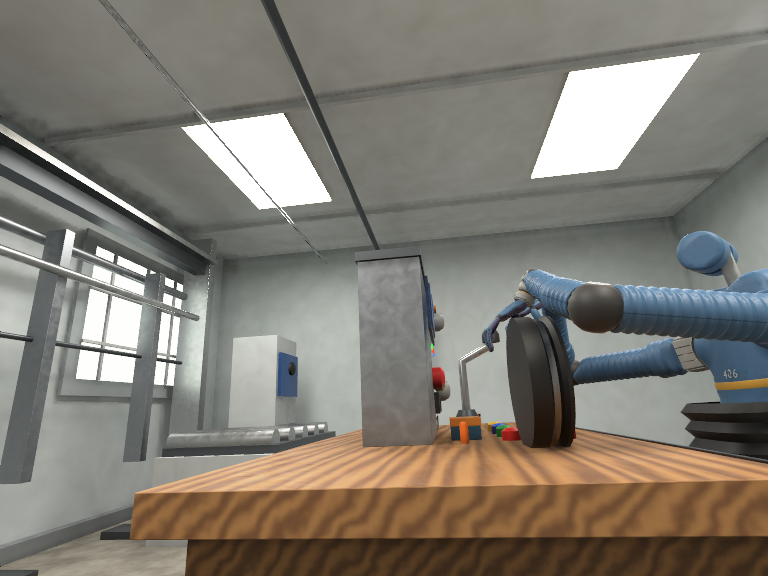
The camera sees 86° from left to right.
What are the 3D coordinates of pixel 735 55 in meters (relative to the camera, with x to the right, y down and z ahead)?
(2.653, -1.755, 3.106)

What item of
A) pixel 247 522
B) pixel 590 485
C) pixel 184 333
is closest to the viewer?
pixel 590 485

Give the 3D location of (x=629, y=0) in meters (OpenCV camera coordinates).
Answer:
(1.573, -1.842, 2.636)

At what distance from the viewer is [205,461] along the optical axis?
3.370 m

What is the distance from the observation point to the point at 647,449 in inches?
36.49

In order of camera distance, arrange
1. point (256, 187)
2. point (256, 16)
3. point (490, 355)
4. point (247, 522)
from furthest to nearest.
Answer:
point (490, 355) > point (256, 187) > point (256, 16) > point (247, 522)

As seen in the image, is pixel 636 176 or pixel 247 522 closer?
pixel 247 522

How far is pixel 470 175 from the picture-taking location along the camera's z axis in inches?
179.87

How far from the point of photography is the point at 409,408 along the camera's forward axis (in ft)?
4.290

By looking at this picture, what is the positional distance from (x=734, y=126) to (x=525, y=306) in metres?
4.194

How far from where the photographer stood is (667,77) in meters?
3.222

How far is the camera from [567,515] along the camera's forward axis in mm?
583

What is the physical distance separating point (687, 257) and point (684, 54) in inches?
106.47

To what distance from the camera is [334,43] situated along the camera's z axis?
2.846 metres

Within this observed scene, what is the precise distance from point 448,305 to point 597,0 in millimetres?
3961

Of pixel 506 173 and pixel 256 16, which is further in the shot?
pixel 506 173

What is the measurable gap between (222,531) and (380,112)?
345.6cm

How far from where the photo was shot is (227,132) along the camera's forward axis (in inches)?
142.36

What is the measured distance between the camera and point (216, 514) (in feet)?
2.141

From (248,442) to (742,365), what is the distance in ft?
10.835

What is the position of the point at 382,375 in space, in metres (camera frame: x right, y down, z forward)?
(-0.005, 0.287, 1.348)

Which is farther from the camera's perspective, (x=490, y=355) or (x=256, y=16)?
(x=490, y=355)

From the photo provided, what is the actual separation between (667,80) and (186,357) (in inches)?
217.78
